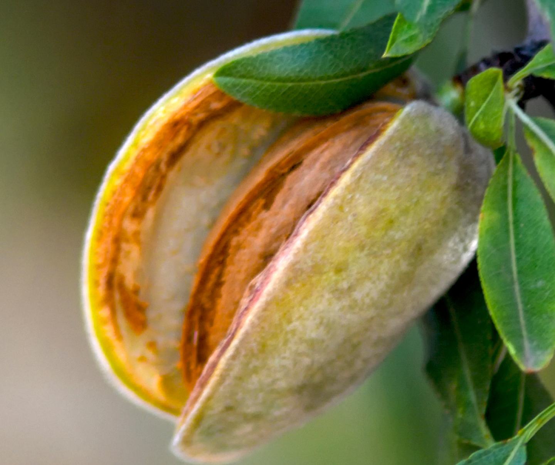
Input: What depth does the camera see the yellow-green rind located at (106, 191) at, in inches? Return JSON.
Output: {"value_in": 3.2}
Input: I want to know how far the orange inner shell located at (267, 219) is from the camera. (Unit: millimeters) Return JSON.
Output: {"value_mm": 79}
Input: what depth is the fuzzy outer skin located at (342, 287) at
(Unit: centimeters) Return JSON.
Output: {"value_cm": 7.4}
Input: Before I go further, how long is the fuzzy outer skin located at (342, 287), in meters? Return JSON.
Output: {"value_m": 0.037}
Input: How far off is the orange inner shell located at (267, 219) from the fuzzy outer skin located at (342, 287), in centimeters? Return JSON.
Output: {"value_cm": 1.0}
